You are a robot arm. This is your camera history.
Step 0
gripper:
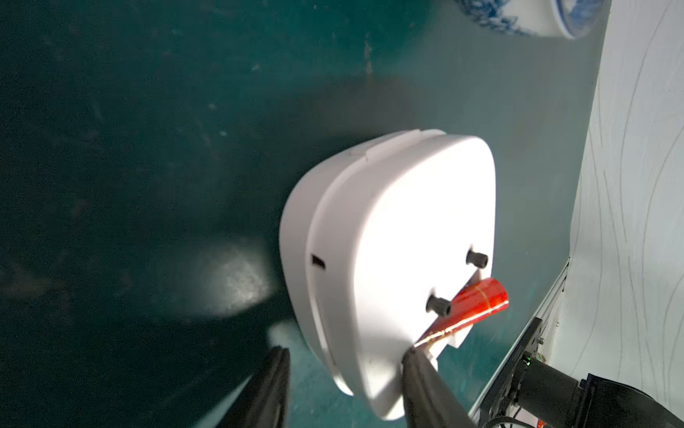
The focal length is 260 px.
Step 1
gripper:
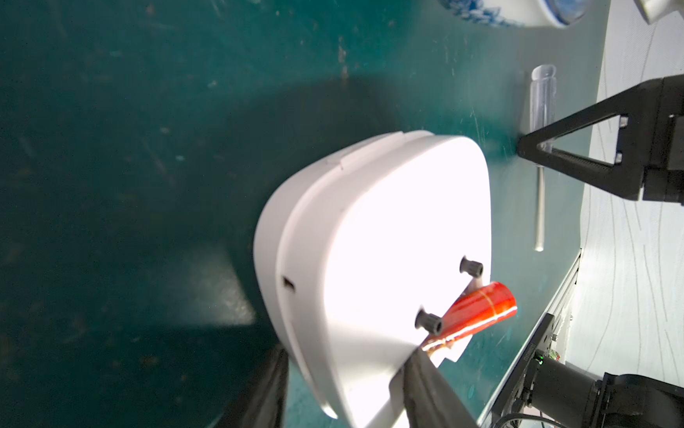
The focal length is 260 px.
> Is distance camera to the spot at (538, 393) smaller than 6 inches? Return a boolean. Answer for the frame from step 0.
false
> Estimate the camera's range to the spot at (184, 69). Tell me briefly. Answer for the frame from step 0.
Somewhere near 2.6 inches.
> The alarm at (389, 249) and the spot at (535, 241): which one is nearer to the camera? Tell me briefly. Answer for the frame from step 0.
the alarm at (389, 249)
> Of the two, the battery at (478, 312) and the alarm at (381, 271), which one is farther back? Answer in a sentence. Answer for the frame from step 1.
The more distant is the battery.
